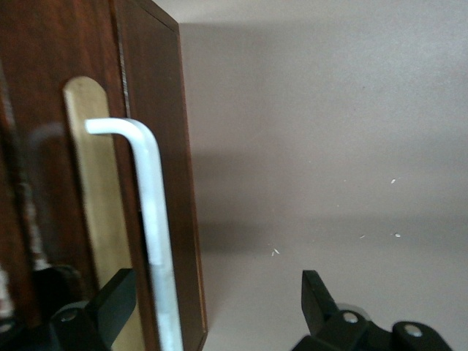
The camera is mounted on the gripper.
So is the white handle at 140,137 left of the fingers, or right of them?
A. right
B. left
B. left
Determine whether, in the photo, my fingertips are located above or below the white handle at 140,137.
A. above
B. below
B. below
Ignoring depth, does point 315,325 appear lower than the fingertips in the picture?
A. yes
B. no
A. yes
